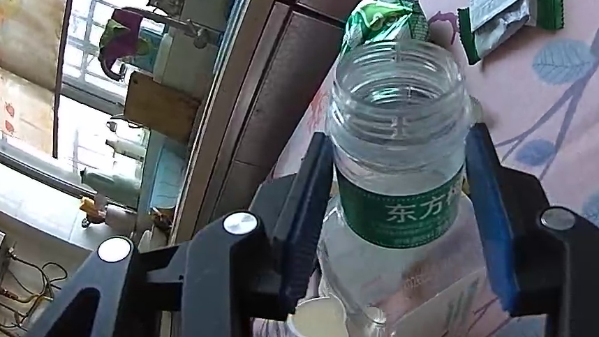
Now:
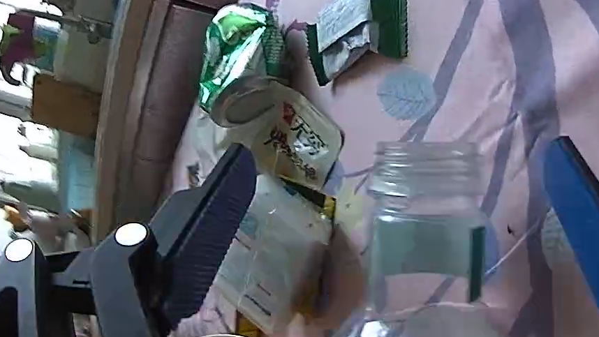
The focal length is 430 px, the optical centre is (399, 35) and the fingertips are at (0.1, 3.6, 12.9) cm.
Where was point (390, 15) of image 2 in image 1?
out of view
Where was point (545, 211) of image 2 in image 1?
out of view
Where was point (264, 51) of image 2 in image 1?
[411, 35]
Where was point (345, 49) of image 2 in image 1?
[501, 25]
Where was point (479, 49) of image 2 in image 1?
out of view
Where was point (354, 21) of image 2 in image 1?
out of view
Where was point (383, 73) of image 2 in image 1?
[538, 46]
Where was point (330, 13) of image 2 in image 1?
out of view
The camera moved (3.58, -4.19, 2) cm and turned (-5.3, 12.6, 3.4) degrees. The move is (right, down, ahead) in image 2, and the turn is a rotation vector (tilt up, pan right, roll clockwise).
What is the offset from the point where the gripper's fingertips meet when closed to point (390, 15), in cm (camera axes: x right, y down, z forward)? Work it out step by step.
Same point in image 1: out of view, so can't triangulate
Depth ~ 23.9 cm
Right of the camera = (x - centre x) * depth / focal length = (390 - 399) * 23.9 / 430 = -0.5 cm
Down from the camera = (y - centre y) * depth / focal length = (15 - 35) * 23.9 / 430 = -1.1 cm
From the fingertips = (right, down, depth) - fingertips = (-0.5, -1.1, 23.9) - (0.1, 3.6, 12.9) = (-0.6, -4.7, 11.0) cm
Between the fingers? no
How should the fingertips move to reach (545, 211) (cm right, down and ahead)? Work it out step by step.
Same point in image 1: out of view, so can't triangulate
Depth ~ 14.8 cm
Right of the camera ~ 5.6 cm
Down from the camera ~ 6.7 cm
From the fingertips = (right, down, depth) - fingertips = (5.6, 6.7, 14.8) - (0.1, 3.6, 12.9) = (5.5, 3.1, 1.9) cm
Between the fingers? no
